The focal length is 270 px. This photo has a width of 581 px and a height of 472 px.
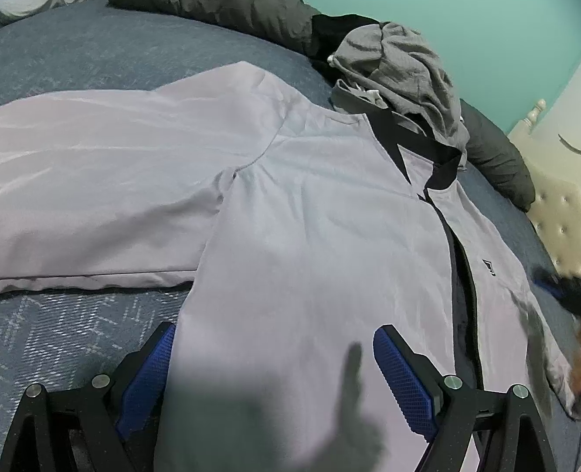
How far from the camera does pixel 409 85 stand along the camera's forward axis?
0.43 meters

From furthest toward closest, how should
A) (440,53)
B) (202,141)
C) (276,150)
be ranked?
(440,53) → (276,150) → (202,141)

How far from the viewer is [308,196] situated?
16.7cm

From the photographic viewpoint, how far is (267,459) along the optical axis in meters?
0.08

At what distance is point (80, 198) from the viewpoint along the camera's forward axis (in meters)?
0.09

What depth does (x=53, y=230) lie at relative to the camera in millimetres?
75

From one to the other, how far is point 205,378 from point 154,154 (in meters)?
0.12

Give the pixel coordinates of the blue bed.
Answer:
(58, 60)

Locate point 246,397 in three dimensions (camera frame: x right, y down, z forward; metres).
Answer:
(-0.017, 0.065, 0.093)

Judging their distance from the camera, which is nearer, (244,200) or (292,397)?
(292,397)

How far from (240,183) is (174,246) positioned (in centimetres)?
5.0

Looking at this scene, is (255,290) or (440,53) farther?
(440,53)

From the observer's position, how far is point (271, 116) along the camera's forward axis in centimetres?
20.9

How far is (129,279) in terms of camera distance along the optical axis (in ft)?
0.32

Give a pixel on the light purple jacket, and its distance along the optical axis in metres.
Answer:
[318, 236], 0.150 metres

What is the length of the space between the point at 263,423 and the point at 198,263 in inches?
2.97

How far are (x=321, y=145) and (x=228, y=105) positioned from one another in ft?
0.29

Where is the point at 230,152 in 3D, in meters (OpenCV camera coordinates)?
(-0.037, -0.052, 0.158)

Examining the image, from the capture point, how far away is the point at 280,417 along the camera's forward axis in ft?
0.31
